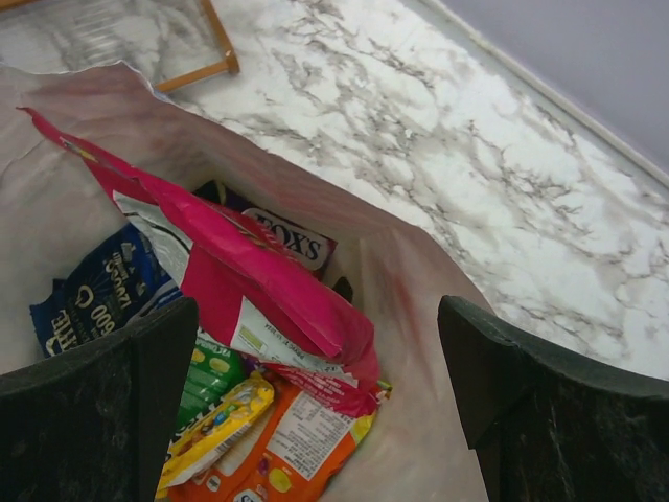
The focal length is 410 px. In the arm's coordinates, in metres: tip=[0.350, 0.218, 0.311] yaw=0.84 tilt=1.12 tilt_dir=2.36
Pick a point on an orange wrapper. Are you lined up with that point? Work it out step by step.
Orange wrapper: at (308, 439)
Spot straight below the gripper: (317, 303)
Offset right in the picture ≈ 0.006 m, after correcting for the viewing angle (in raw pixels, the point is left of the landing spot)
Offset up in the picture ≈ -0.080 m
Picture right, in the arm's axes = (cos(yaw), sin(yaw)) = (cos(0.84), sin(0.84)) = (0.667, 0.745)
Picture up, in the arm's axes = (-sin(yaw), cos(yaw)) = (-0.745, 0.667)
Move = offset right * picture right + offset up * picture up = 0.006 * (0.667, 0.745) + (-0.080) * (-0.745, 0.667) = (0.064, -0.049) m
New position = tip + move = (0.350, 0.218) + (0.064, -0.049) = (0.414, 0.169) m
Length of the move = sqrt(0.064^2 + (-0.049)^2) = 0.081 m
Lined up (within 0.02 m)? 0.081 >= 0.02, so no
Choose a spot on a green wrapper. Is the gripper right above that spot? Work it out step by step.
Green wrapper: at (209, 382)
Spot straight below the gripper: (317, 303)
Offset right in the picture ≈ -0.078 m
Offset up in the picture ≈ -0.042 m
Picture right, in the arm's axes = (cos(yaw), sin(yaw)) = (cos(0.84), sin(0.84)) = (0.667, 0.745)
Picture up, in the arm's axes = (-sin(yaw), cos(yaw)) = (-0.745, 0.667)
Move = offset right * picture right + offset up * picture up = -0.078 * (0.667, 0.745) + (-0.042) * (-0.745, 0.667) = (-0.021, -0.086) m
New position = tip + move = (0.350, 0.218) + (-0.021, -0.086) = (0.329, 0.132) m
Length of the move = sqrt((-0.021)^2 + (-0.086)^2) = 0.089 m
Lined up (within 0.02 m)? 0.089 >= 0.02, so no
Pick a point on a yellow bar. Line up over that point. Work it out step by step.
Yellow bar: at (214, 418)
Spot straight below the gripper: (317, 303)
Offset right in the picture ≈ -0.064 m
Offset up in the picture ≈ -0.065 m
Picture right, in the arm's axes = (cos(yaw), sin(yaw)) = (cos(0.84), sin(0.84)) = (0.667, 0.745)
Picture up, in the arm's axes = (-sin(yaw), cos(yaw)) = (-0.745, 0.667)
Move = offset right * picture right + offset up * picture up = -0.064 * (0.667, 0.745) + (-0.065) * (-0.745, 0.667) = (0.006, -0.091) m
New position = tip + move = (0.350, 0.218) + (0.006, -0.091) = (0.356, 0.127) m
Length of the move = sqrt(0.006^2 + (-0.091)^2) = 0.091 m
Lined up to begin with (within 0.02 m)? 0.091 >= 0.02, so no
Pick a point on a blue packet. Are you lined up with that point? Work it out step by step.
Blue packet: at (94, 293)
Spot straight below the gripper: (317, 303)
Offset right in the picture ≈ -0.145 m
Offset up in the picture ≈ 0.023 m
Picture right, in the arm's axes = (cos(yaw), sin(yaw)) = (cos(0.84), sin(0.84)) = (0.667, 0.745)
Picture up, in the arm's axes = (-sin(yaw), cos(yaw)) = (-0.745, 0.667)
Move = offset right * picture right + offset up * picture up = -0.145 * (0.667, 0.745) + 0.023 * (-0.745, 0.667) = (-0.114, -0.093) m
New position = tip + move = (0.350, 0.218) + (-0.114, -0.093) = (0.236, 0.125) m
Length of the move = sqrt((-0.114)^2 + (-0.093)^2) = 0.147 m
Lined up (within 0.02 m)? 0.147 >= 0.02, so no
